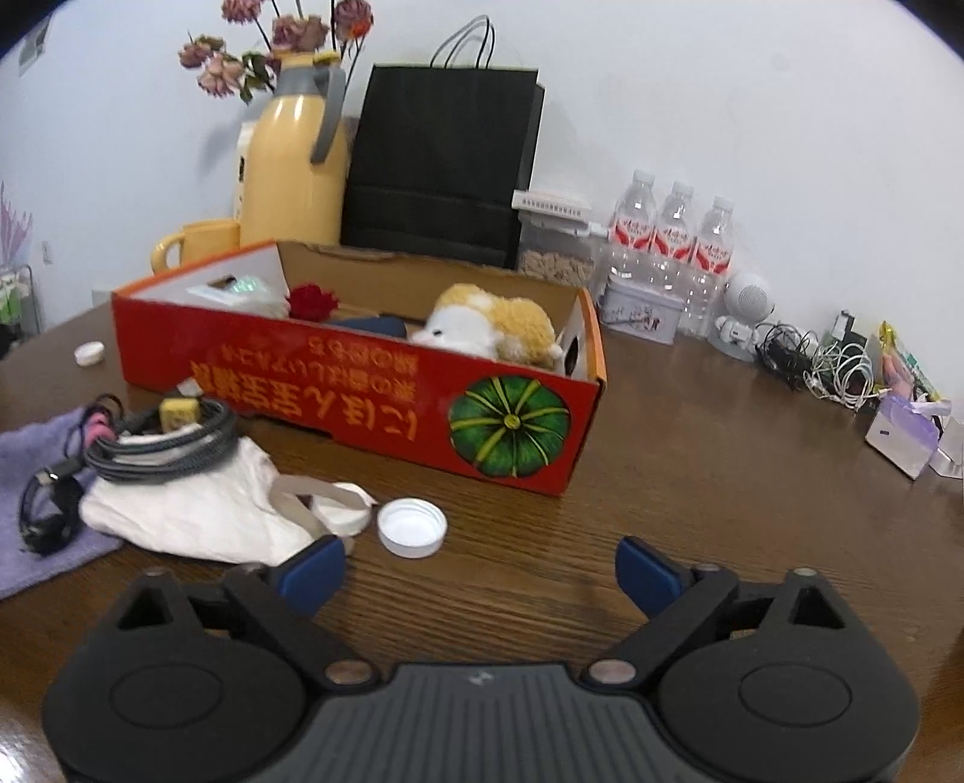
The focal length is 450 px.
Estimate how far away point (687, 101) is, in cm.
48.1
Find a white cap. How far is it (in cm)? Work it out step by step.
Pixel: (413, 526)
Endpoints: (378, 528), (446, 528)
Size in the image = 446 - 378 = 68 px
Actual size ≈ 3.0 cm
Distance = focal length × actual size / size in the image = 450 × 3.0 / 68 = 19.9 cm
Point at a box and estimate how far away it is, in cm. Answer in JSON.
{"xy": [513, 425], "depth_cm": 21.8}
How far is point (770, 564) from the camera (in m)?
0.215
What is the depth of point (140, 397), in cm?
24.6
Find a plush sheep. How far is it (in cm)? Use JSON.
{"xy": [497, 338], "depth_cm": 30.4}
